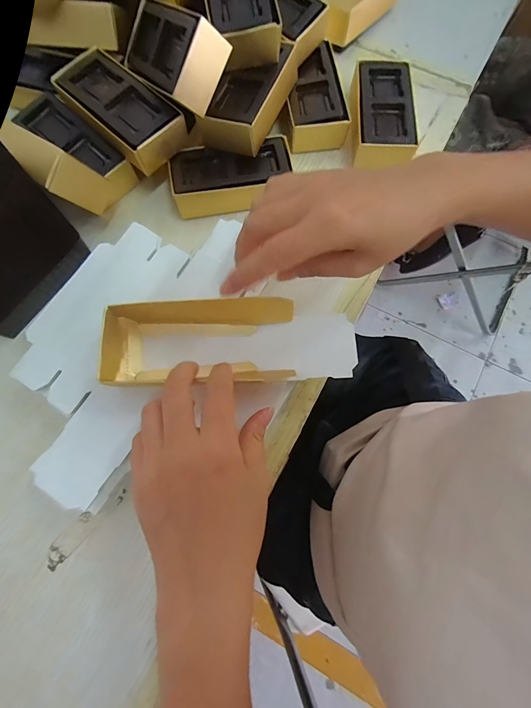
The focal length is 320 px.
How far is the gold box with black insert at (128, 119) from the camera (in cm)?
30.1
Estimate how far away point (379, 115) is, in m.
0.323
